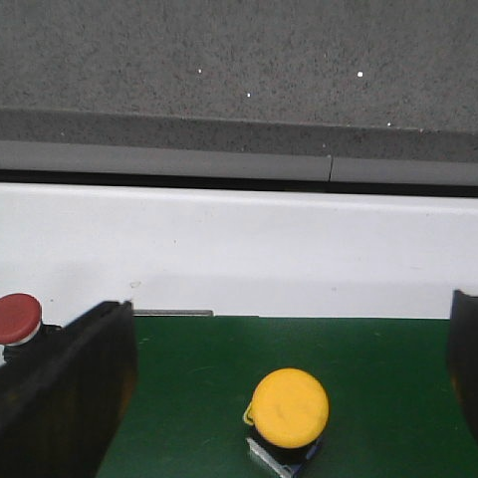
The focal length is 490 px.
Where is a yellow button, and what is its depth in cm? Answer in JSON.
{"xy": [289, 403], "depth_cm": 25.5}
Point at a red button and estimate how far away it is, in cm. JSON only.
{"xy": [13, 319], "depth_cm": 33.6}
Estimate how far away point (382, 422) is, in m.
0.311
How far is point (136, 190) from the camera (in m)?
0.513
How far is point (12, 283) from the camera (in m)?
0.437
